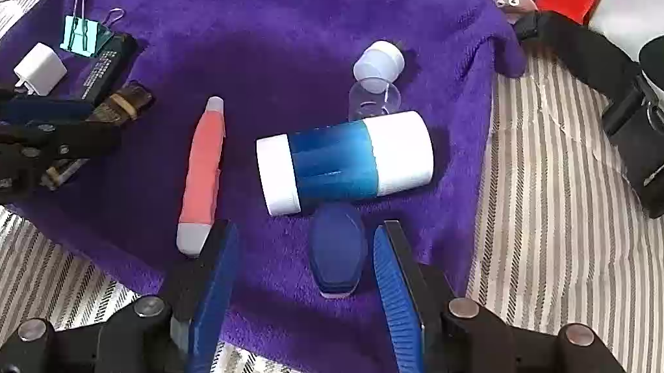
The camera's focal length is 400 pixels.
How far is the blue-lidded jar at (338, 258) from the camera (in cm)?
15.6
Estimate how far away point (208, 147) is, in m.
0.20
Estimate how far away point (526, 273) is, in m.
0.17
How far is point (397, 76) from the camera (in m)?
0.22
